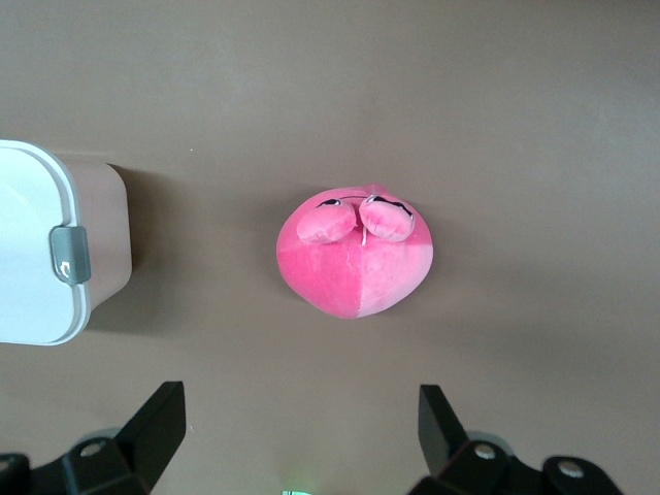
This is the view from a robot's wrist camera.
Side of the gripper the lid is on (as seen in the image): left
In this photo, the way the lid must go, left or right, to reach the plush is right.
